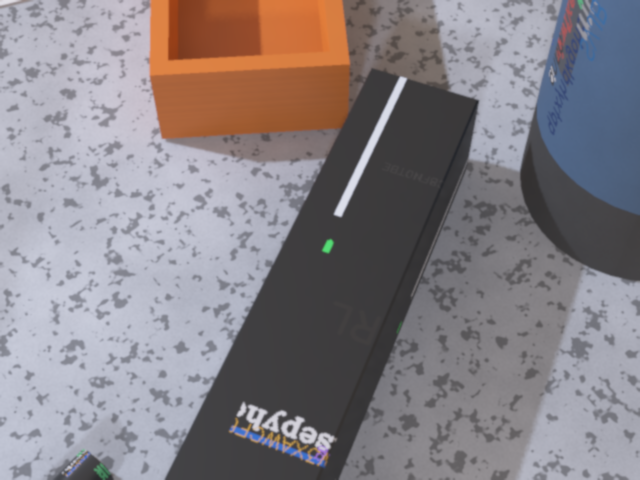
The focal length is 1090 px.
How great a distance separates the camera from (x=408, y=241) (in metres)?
0.357

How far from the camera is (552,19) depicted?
47.2cm

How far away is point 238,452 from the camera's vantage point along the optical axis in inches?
12.47

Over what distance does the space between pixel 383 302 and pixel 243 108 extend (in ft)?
0.382

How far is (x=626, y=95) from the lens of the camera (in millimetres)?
329

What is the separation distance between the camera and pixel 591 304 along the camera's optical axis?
394mm

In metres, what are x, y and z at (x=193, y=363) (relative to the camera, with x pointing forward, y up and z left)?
(0.381, -0.043, 0.044)

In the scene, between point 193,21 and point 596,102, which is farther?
point 193,21

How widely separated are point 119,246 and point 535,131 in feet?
0.524

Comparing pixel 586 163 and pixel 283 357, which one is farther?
pixel 586 163

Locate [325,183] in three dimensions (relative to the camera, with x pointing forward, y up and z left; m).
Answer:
(0.370, 0.019, -0.002)

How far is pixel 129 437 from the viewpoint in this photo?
366mm

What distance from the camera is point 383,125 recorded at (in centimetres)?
38.4

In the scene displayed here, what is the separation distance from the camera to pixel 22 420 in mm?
369

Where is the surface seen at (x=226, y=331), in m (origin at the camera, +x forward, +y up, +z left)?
(0.388, -0.033, 0.033)

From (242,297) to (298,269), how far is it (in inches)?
1.99

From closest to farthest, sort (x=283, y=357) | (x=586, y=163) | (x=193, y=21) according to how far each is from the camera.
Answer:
(x=283, y=357), (x=586, y=163), (x=193, y=21)

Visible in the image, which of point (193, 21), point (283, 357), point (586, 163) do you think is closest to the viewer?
point (283, 357)

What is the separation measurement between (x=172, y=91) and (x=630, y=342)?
192 mm

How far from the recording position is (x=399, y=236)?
0.358 m

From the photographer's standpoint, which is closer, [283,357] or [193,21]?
[283,357]

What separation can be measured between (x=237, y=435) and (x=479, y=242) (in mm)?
135

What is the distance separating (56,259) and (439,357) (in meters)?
0.146
